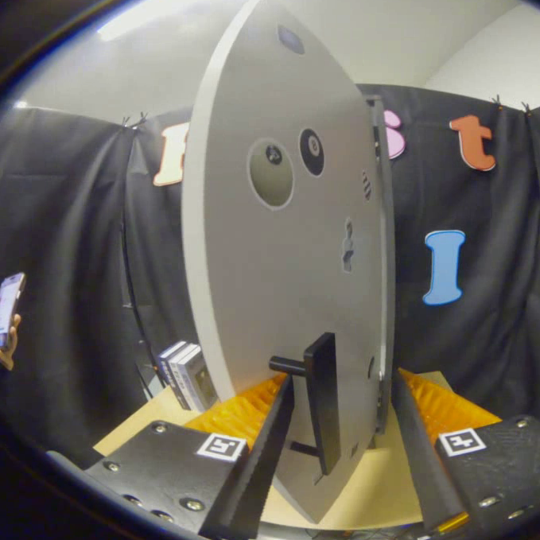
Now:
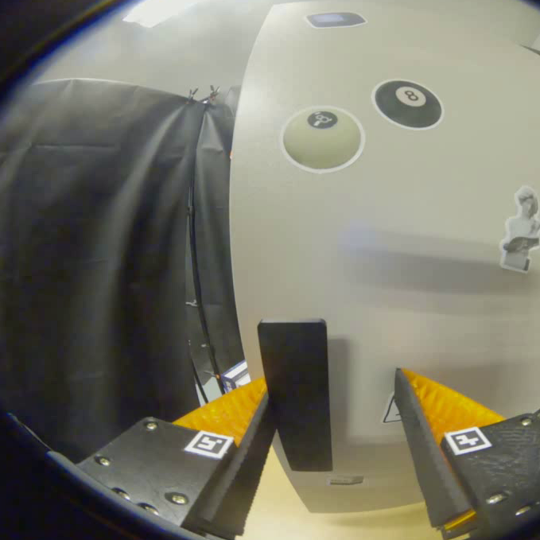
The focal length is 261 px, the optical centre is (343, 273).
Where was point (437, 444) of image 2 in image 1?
on the gripper
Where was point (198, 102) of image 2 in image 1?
[128, 129]
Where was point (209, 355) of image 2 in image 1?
[146, 349]
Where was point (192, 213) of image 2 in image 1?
[123, 232]
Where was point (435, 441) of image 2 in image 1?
on the gripper
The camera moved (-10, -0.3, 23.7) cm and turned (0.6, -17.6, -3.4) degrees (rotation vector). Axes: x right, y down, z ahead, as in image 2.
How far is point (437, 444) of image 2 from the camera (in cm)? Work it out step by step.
In image 1: it moves with the camera, so can't triangulate
Depth ~ 7.0 cm
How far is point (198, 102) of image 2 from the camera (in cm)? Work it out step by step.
In image 1: (128, 129)
Lens distortion: too large to triangulate
Depth ~ 59.7 cm
